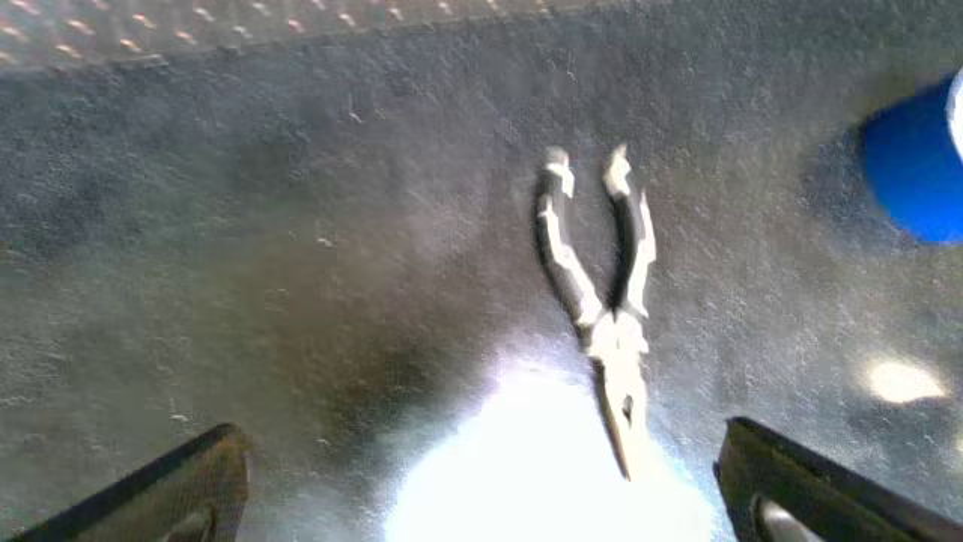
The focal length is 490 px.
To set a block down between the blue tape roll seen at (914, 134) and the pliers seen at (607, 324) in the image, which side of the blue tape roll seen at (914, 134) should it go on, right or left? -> left
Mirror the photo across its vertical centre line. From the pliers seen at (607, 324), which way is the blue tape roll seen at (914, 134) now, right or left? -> left
